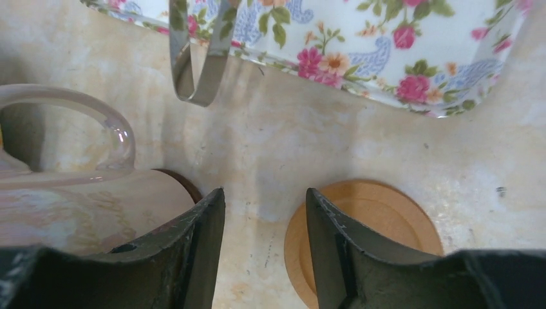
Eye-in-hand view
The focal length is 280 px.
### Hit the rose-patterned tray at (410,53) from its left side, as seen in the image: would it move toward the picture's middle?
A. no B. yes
A

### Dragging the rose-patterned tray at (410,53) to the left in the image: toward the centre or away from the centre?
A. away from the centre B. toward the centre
B

